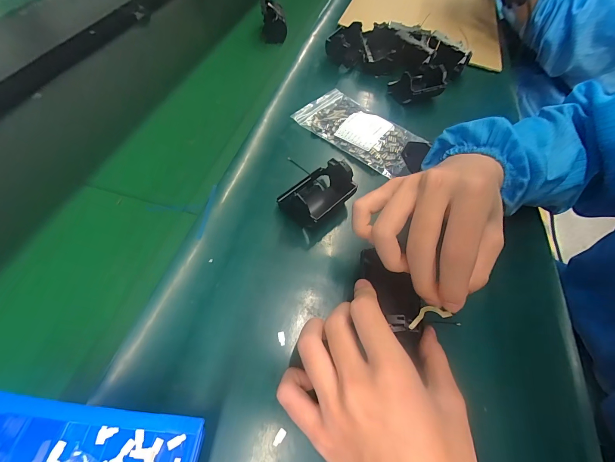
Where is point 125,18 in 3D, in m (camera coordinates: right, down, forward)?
(-0.312, -0.364, 0.486)

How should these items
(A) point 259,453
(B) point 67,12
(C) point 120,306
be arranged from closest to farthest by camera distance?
1. (A) point 259,453
2. (C) point 120,306
3. (B) point 67,12

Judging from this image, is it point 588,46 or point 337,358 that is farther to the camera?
point 588,46

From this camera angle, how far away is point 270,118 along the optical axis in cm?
36.4

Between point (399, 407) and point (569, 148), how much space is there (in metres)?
0.301

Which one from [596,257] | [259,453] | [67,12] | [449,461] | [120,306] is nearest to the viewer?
[449,461]

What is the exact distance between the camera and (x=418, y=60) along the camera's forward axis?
1.425ft

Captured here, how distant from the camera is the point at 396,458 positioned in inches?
5.78

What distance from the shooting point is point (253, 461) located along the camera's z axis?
0.187 m

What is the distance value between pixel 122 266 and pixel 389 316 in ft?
0.790

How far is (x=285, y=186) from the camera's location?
0.310m

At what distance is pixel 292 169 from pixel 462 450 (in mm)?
277

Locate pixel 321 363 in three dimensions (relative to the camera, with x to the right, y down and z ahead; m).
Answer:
(0.009, 0.084, 0.180)

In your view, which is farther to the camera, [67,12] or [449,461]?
[67,12]

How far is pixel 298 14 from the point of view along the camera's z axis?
2.633 feet

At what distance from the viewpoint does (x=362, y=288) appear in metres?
0.219

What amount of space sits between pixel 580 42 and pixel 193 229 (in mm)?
646

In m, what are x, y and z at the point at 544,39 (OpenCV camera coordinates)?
(0.395, -0.319, 0.474)

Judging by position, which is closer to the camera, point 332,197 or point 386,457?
point 386,457

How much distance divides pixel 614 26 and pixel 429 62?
0.277 meters

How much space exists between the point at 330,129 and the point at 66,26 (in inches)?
28.15

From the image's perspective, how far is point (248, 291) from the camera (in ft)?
0.811

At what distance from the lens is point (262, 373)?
21.6 centimetres
